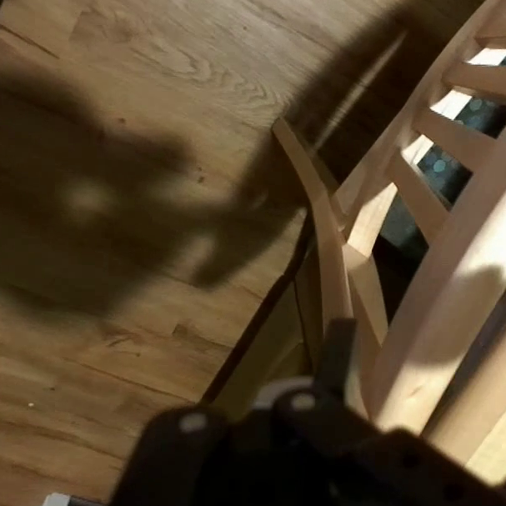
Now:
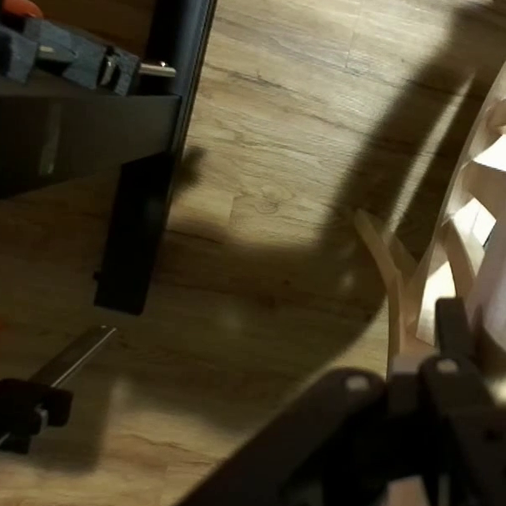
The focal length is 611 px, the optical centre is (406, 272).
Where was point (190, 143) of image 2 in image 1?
out of view
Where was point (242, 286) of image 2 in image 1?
[72, 110]
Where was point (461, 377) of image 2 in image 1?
on the gripper
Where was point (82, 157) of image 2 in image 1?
out of view
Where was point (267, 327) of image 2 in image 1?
[92, 160]
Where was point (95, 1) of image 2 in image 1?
out of view
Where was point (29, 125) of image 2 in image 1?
out of view
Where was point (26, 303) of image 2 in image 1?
out of view
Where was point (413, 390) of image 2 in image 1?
on the gripper
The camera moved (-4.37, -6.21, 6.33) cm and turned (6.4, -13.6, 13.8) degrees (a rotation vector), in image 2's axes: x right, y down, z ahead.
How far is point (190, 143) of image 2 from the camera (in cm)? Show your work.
Match in image 1: out of view, so can't triangulate
Estimated depth ≈ 97.7 cm
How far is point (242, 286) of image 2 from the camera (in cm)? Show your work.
Match in image 1: (72, 110)
Lens distortion: small
Corrected for the turn = (72, 110) rotated by (-6.4, 13.6, -13.8) degrees = (227, 251)
Shift in y = 251 − 286 = -35 px
Pixels from centre = 251 − 272 = -21 px
Depth = (focal length × move down − pixels from centre × move ahead) / shift = (611 × (-6.21) − (-21) × 6.33) / (-35) = (-3794.31 − (-132.93)) / (-35) = -3661.38 / (-35) = 104.6 cm
